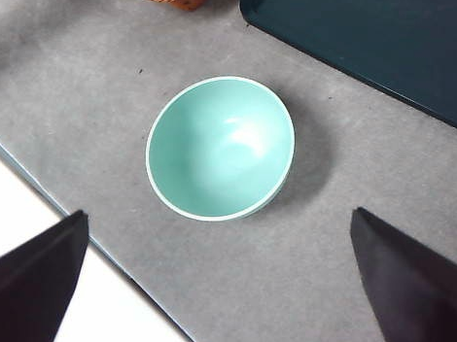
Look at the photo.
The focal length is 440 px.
from the fingertips, is the dark tray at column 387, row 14 under 20 cm away
No.
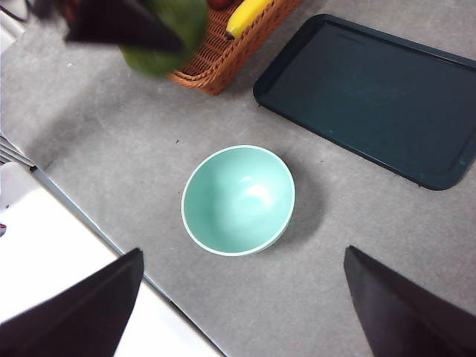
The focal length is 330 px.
from the fingertips, is the bowl at column 238, row 199 under 50 cm away
Yes.
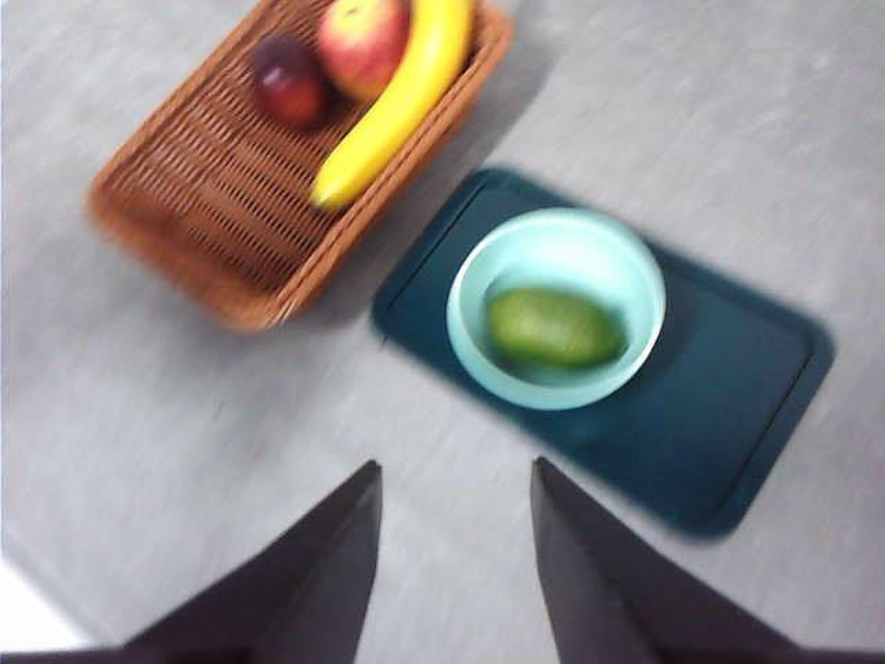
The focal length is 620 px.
from the fingertips, is the teal bowl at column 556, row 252 under 53 cm away
Yes.
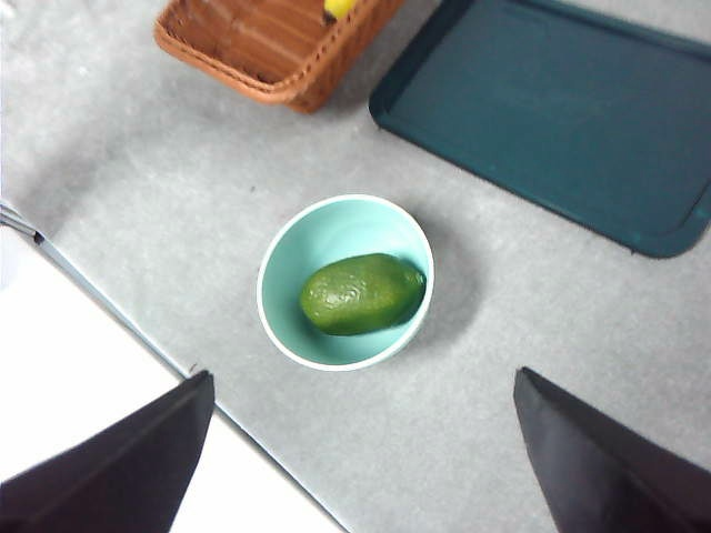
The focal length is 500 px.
from the fingertips, is the bowl at column 278, row 255 under 10 cm away
No.
